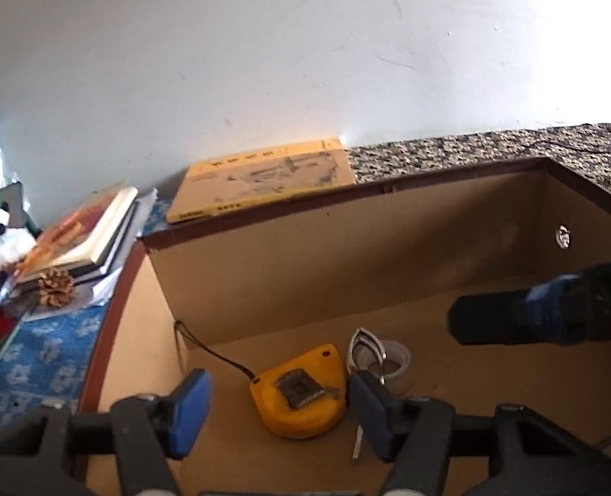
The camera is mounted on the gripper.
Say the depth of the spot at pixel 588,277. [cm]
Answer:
It's about 9.2cm away.
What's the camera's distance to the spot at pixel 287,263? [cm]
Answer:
32.0cm or so.
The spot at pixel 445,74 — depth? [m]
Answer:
That's 0.643m.
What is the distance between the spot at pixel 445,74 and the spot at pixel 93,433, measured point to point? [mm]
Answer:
About 713mm, straight-line.
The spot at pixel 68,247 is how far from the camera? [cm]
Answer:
51.6cm or so.
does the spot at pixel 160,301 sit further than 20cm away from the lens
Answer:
yes
